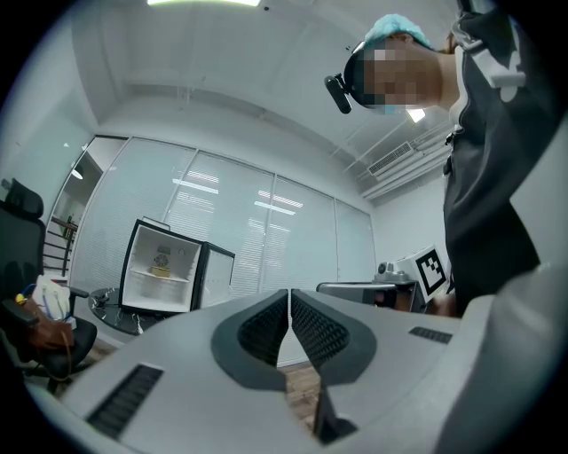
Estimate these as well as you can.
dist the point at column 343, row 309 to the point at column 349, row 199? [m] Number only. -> 2.72
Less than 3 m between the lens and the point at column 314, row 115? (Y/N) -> Y
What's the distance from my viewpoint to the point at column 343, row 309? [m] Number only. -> 0.07
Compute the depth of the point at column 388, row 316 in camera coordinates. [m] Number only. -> 0.05
